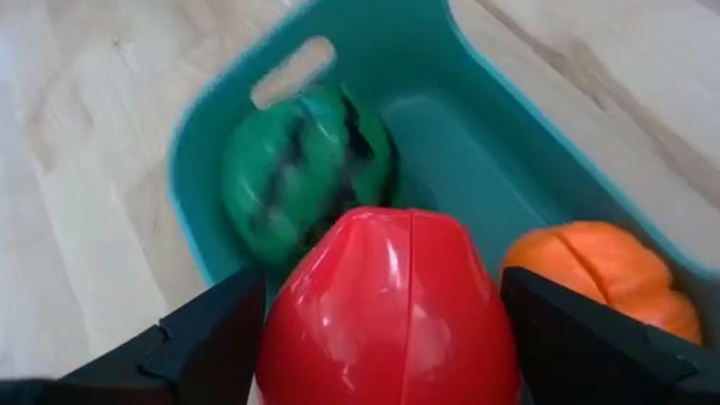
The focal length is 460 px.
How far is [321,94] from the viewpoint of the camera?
133 mm

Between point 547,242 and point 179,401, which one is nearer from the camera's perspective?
point 179,401

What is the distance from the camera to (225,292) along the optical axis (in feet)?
0.294

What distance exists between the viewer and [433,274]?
0.086m

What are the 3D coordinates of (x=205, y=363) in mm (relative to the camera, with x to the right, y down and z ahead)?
(-23, 24, 68)

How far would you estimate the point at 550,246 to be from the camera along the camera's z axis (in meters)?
0.113

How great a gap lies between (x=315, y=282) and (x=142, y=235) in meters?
0.160

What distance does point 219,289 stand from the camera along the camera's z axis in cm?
9.1

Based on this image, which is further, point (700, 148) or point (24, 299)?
point (24, 299)

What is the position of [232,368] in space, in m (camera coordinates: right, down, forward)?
(-0.022, 0.029, 0.079)

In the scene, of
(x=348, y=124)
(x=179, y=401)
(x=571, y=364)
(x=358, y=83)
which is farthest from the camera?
(x=358, y=83)

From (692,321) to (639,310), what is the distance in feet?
0.039

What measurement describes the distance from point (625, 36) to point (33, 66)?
1.094 feet

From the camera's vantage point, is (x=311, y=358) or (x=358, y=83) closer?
(x=311, y=358)

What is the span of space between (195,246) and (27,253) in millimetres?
176

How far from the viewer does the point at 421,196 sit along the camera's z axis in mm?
168

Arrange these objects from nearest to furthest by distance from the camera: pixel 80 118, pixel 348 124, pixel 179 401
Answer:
pixel 179 401 → pixel 348 124 → pixel 80 118

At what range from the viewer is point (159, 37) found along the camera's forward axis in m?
0.256

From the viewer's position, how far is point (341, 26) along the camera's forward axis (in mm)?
150

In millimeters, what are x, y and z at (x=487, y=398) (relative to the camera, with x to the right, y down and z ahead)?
(22, 33, 78)

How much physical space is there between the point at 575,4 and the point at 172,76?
0.634ft

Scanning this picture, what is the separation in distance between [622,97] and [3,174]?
32.6 centimetres

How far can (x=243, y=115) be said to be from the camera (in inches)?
5.96
